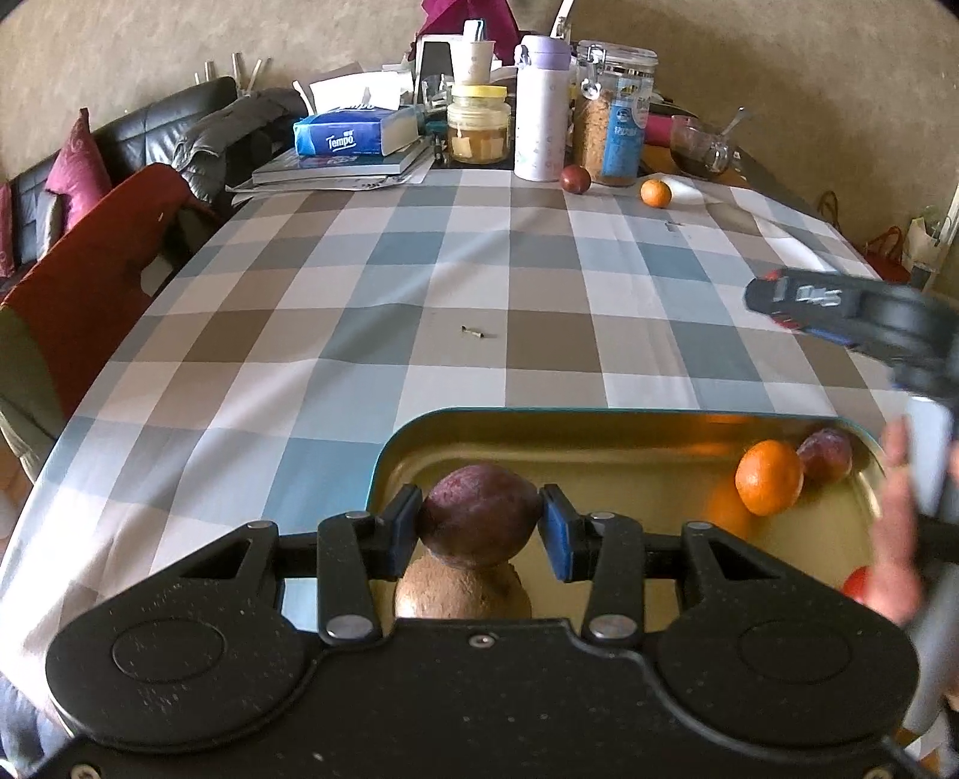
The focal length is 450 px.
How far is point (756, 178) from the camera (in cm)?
62.7
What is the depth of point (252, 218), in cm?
47.2
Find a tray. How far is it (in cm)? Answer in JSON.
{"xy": [647, 466], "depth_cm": 23.2}
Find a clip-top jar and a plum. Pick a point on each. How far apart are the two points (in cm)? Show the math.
Clip-top jar: pixel (611, 114), depth ≈ 44.5 cm
Plum: pixel (478, 518), depth ≈ 12.5 cm
Offset in the image plane ≈ 39.6 cm
Depth offset = 44.5 - 12.5 = 32.0 cm
Straight-line distance = sqrt(offset in the image plane^2 + depth offset^2) = sqrt(39.6^2 + 32.0^2) = 50.9 cm
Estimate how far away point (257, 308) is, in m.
0.34
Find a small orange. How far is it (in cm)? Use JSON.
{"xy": [771, 469], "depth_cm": 19.5}
